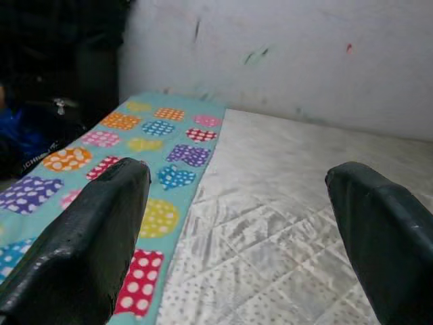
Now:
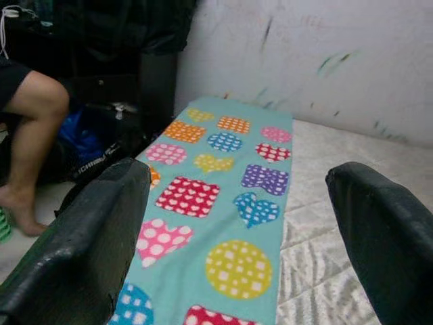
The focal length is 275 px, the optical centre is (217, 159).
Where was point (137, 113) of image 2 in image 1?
[78, 107]
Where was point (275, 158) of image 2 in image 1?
[202, 139]
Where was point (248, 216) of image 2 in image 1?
[167, 182]
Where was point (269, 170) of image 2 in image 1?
[194, 148]
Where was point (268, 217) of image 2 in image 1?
[185, 182]
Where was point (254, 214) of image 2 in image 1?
[173, 181]
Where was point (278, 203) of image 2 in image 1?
[196, 172]
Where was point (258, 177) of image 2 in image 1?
[183, 153]
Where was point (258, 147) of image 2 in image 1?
[189, 131]
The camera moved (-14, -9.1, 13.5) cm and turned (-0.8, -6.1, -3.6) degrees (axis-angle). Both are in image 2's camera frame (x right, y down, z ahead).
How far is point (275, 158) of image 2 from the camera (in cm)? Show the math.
Same point in image 1: (202, 139)
Lens distortion: small
With the camera's turn undone = (202, 139) rotated by (0.8, 6.1, 3.6) degrees = (233, 135)
Parallax in x = 233 - 275 = -42 px
Pixels from centre = 233 - 217 = 16 px
Depth = (focal length · move right - pixels from centre · move ahead) / parallax = (275 · (-14) - 16 · 13.5) / (-42) = (-3850 - 216) / (-42) = -4066 / (-42) = 96.8 cm
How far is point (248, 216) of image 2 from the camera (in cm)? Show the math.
Same point in image 1: (167, 182)
Lens distortion: small
With the camera's turn undone = (167, 182) rotated by (0.8, 6.1, 3.6) degrees = (196, 176)
Parallax in x = 196 - 248 = -52 px
Pixels from centre = 196 - 217 = -21 px
Depth = (focal length · move right - pixels from centre · move ahead) / parallax = (275 · (-14) - (-21) · 13.5) / (-52) = (-3850 - (-283.5)) / (-52) = -3566.5 / (-52) = 68.6 cm
